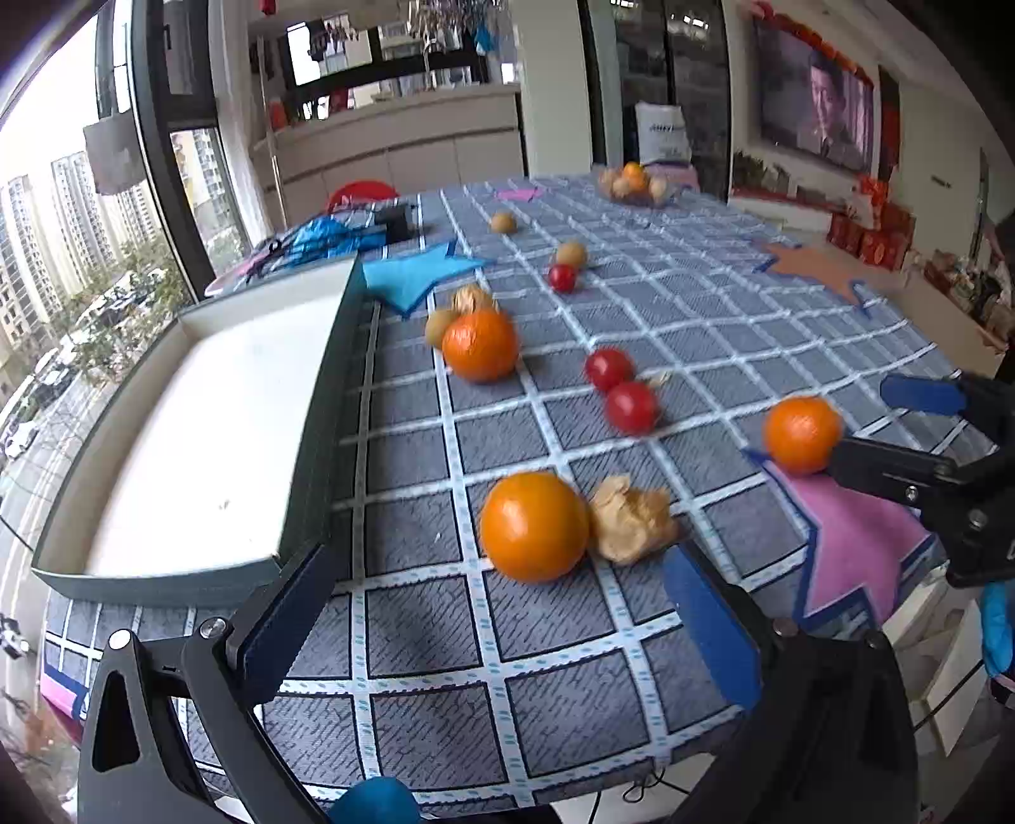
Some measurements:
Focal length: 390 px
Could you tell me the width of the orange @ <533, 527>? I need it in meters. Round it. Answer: About 0.03 m.
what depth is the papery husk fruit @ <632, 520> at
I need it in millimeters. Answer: About 110 mm.
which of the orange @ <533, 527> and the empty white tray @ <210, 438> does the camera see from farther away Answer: The empty white tray.
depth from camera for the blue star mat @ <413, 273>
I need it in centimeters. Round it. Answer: About 33 cm.
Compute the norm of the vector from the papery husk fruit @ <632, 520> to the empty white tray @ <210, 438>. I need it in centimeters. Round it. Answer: About 23 cm.
